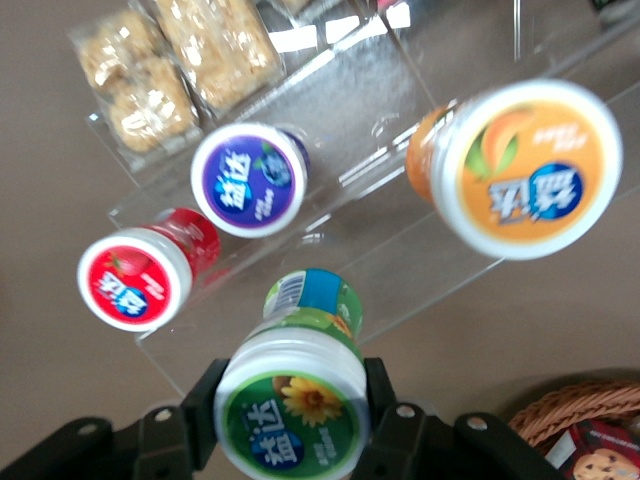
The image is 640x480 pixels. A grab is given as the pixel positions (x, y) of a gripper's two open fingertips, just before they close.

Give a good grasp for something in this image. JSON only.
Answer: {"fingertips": [[465, 261], [526, 58]]}

